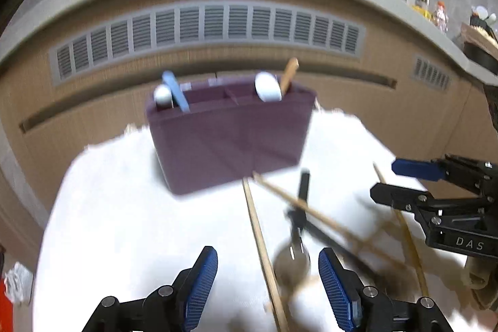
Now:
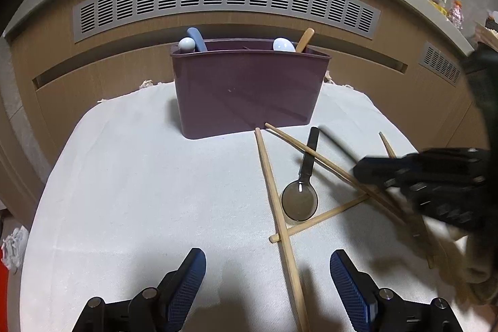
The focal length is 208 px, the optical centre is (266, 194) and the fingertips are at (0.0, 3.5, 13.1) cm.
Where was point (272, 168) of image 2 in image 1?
[261, 228]
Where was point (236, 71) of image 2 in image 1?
[218, 123]
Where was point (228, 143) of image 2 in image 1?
[216, 199]
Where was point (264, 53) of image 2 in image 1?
[246, 105]
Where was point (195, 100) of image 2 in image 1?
[178, 160]
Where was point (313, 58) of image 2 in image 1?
[298, 102]
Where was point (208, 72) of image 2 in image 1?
[188, 130]
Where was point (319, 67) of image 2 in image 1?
[306, 108]
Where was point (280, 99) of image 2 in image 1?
[268, 142]
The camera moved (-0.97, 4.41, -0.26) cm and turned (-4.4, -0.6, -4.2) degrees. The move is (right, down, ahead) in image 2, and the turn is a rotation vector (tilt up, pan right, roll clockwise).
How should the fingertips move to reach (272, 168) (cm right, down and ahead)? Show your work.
Match in image 1: (261, 228)
Lens distortion: small
With the camera's turn undone = (261, 228) rotated by (4.4, 0.6, 4.2) degrees = (261, 211)
Shift in y = 211 − 168 = 43 px
Pixels from centre = 211 − 194 = 17 px
Depth = (focal length × move down − pixels from centre × move ahead) / shift = (208 × 4.41 − 17 × (-0.26)) / 43 = (917.28 − (-4.42)) / 43 = 921.7 / 43 = 21.4 cm
Right of the camera = (x − centre x) × depth / focal length = (272 − 266) × 21.4 / 208 = 0.6 cm
Down from the camera = (y − centre y) × depth / focal length = (168 − 194) × 21.4 / 208 = -2.7 cm
Offset = (right, down, depth) − fingertips = (0.6, -2.7, 21.4) − (0.0, 3.5, 13.1) = (0.6, -6.2, 8.3) cm
Between the fingers? no
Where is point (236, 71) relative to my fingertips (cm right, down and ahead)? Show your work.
Match in image 1: (218, 123)
Lens distortion: too large to triangulate
Depth by eye ≈ 18.6 cm
Right of the camera ≈ -3.2 cm
Down from the camera ≈ -12.7 cm
Offset = (right, down, depth) − fingertips = (-3.2, -12.7, 18.6) − (0.0, 3.5, 13.1) = (-3.2, -16.2, 5.5) cm
Between the fingers? no
